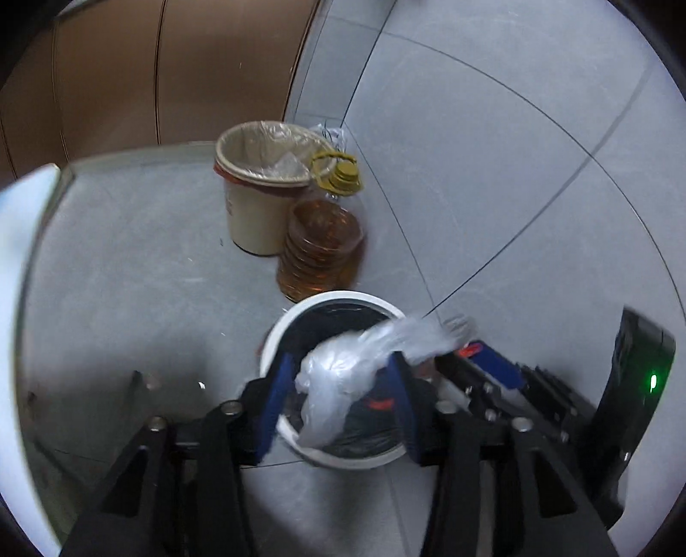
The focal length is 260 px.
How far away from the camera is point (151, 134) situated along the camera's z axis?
2.041 ft

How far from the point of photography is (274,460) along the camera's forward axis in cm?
44.0

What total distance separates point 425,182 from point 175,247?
630 mm

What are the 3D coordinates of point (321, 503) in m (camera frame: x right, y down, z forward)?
(-0.037, 0.448, 0.413)

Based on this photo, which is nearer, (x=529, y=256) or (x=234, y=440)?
(x=234, y=440)

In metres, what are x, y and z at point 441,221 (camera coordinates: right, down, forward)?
(0.145, -0.096, 0.347)

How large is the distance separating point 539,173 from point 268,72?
2.608 feet

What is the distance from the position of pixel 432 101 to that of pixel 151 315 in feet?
2.343

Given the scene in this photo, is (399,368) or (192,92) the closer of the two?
(399,368)

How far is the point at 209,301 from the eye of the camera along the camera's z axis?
1.885 feet

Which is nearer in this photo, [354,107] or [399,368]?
[399,368]

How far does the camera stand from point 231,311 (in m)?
0.580

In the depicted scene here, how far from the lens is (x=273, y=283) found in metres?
0.654

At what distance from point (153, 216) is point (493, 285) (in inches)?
33.73

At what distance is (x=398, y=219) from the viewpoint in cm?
44.9

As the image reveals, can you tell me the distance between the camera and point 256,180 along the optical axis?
447mm

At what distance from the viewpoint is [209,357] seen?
0.510 meters

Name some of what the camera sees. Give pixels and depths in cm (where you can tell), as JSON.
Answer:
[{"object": "crumpled clear plastic bag", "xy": [338, 381]}, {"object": "white round bin", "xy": [274, 342], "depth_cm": 30.9}]
